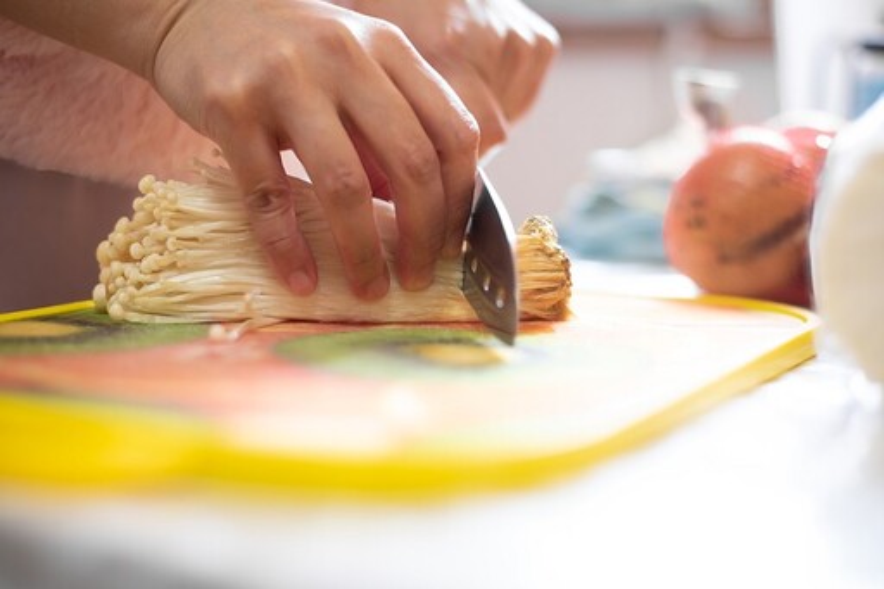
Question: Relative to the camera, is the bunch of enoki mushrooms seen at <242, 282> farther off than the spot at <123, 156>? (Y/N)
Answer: N

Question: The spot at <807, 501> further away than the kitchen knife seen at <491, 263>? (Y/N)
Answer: N

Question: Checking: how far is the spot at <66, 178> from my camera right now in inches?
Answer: 25.6 inches

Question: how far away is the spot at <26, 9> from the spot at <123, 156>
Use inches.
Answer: 3.8 inches

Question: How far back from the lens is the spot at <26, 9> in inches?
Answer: 22.2 inches

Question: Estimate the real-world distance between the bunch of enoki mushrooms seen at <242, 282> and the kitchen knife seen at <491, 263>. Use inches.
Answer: 3.1 inches

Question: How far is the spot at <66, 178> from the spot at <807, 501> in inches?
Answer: 14.2 inches

